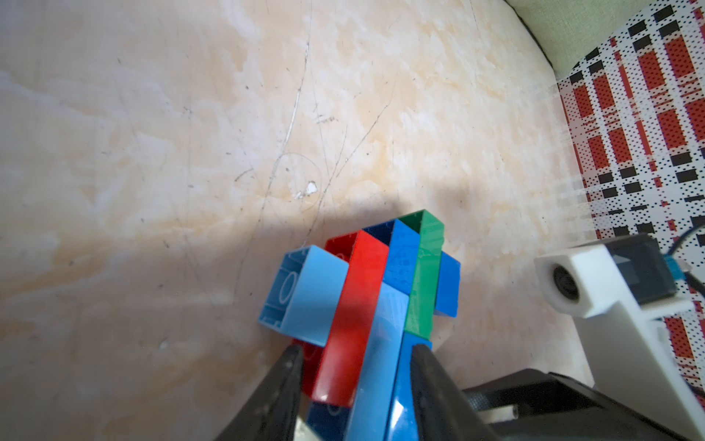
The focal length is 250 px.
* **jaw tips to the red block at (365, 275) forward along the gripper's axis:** 2.3 centimeters
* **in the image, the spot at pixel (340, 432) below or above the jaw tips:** below
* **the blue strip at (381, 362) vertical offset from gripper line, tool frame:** 0.9 centimeters down
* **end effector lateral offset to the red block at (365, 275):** 0.4 centimeters right
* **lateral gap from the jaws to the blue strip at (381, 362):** 1.1 centimeters right
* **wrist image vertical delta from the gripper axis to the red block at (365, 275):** 1.9 centimeters up
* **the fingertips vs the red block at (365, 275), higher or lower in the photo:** lower
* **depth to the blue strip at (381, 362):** 10.4 centimeters
